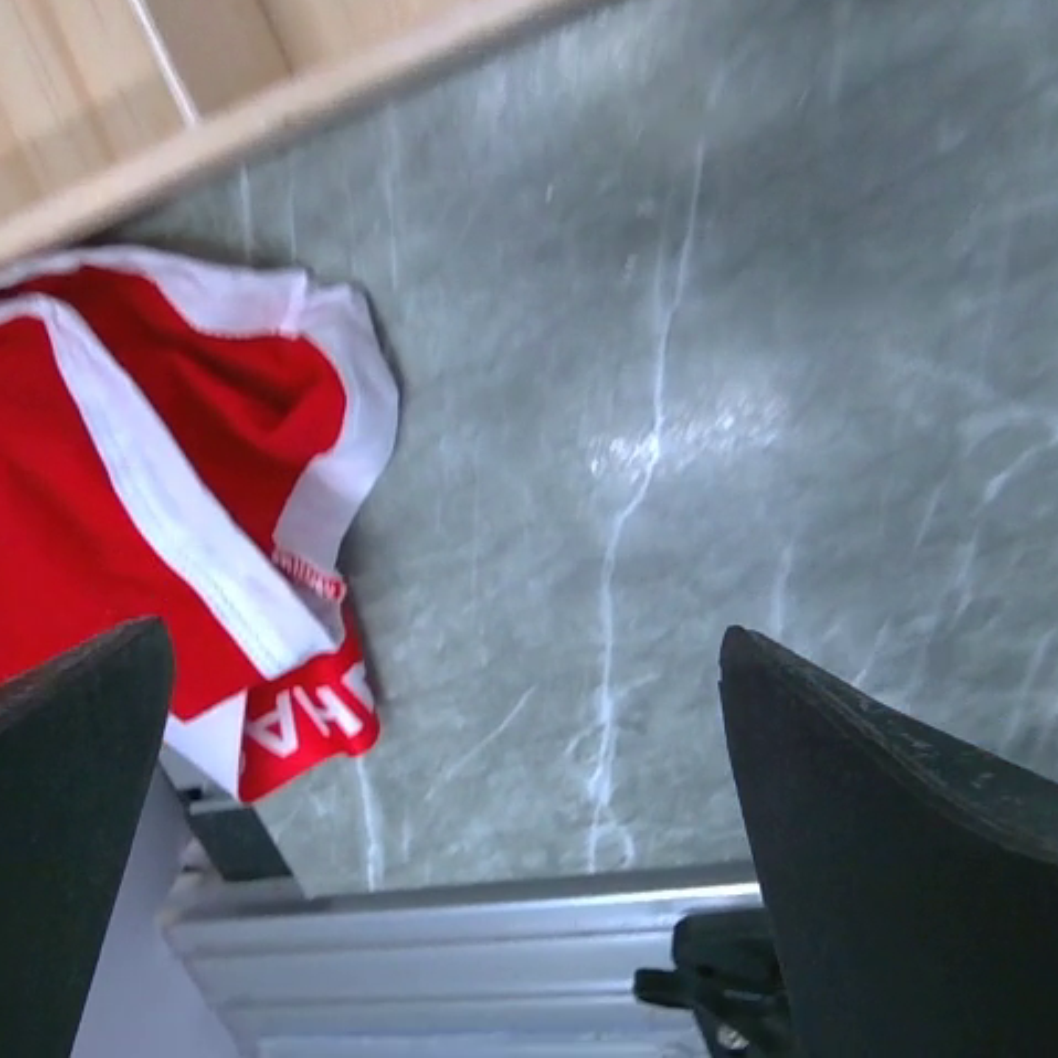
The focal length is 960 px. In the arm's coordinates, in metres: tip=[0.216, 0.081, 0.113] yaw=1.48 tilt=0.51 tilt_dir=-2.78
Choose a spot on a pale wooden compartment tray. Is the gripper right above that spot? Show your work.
Pale wooden compartment tray: at (168, 175)
Spot straight below the gripper: (560, 436)
Error right in the image: about -0.069 m
Error up in the image: about 0.064 m
Image right, in the arm's axes = (cos(yaw), sin(yaw)) = (cos(1.48), sin(1.48)) = (0.091, 0.996)
Image up, in the arm's axes = (-sin(yaw), cos(yaw)) = (-0.996, 0.091)
Move = error right * image right + error up * image up = -0.069 * (0.091, 0.996) + 0.064 * (-0.996, 0.091) = (-0.070, -0.063) m
New position = tip + move = (0.216, 0.081) + (-0.070, -0.063) = (0.146, 0.018) m
Distance to move = sqrt((-0.070)^2 + (-0.063)^2) = 0.094 m
Lined up (within 0.02 m)? 0.094 >= 0.02, so no
